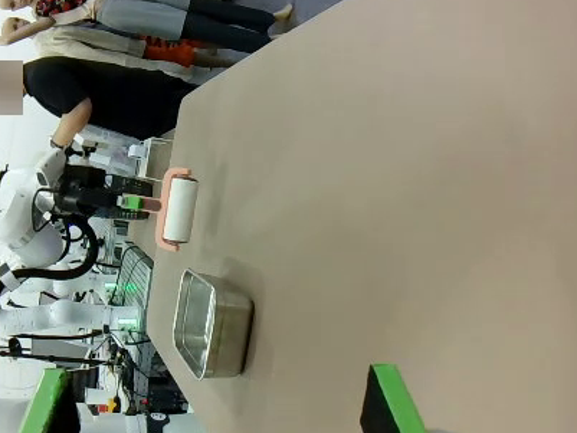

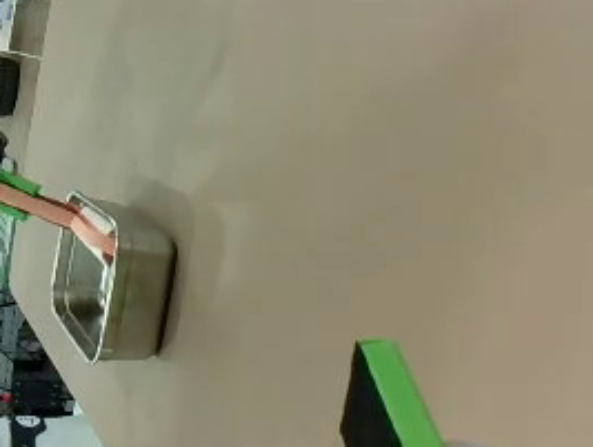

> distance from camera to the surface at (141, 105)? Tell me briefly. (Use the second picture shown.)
Its depth is about 76.9 cm.
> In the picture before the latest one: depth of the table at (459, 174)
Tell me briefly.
I'd estimate 36.4 cm.
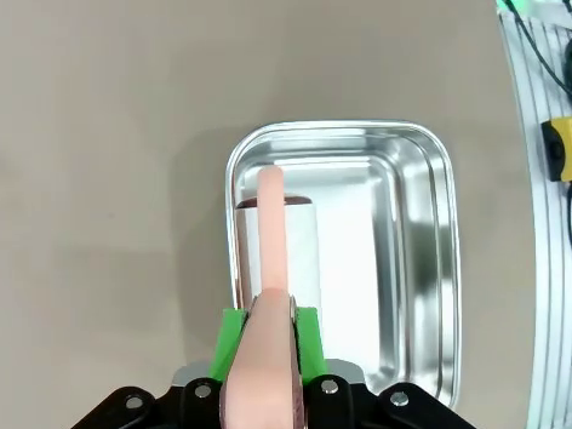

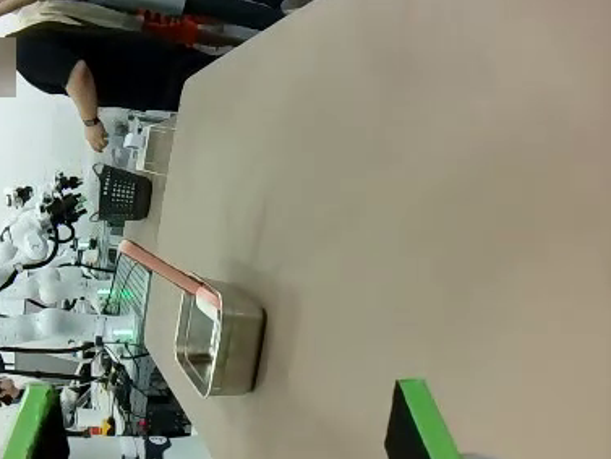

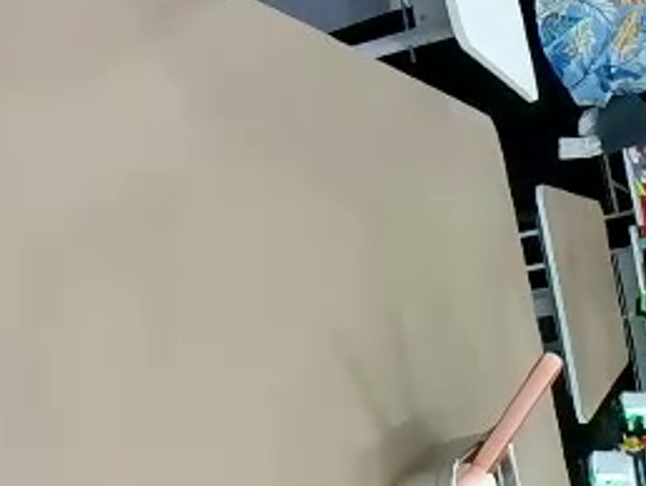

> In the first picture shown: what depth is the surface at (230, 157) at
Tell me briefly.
82.7 cm, roughly.
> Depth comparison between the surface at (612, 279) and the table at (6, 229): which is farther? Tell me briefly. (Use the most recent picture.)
The surface at (612, 279) sits farther back.
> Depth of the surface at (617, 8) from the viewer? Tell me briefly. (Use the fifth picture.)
186.3 cm from the camera.
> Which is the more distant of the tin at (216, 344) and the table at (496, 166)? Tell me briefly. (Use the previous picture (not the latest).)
Farther: the tin
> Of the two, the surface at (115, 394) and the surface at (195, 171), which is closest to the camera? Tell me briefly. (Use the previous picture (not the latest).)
That would be the surface at (195, 171).
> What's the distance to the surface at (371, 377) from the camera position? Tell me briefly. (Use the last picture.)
Somewhere near 67.6 cm.
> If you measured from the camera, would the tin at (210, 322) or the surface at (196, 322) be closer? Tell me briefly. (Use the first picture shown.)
Going with the tin at (210, 322).
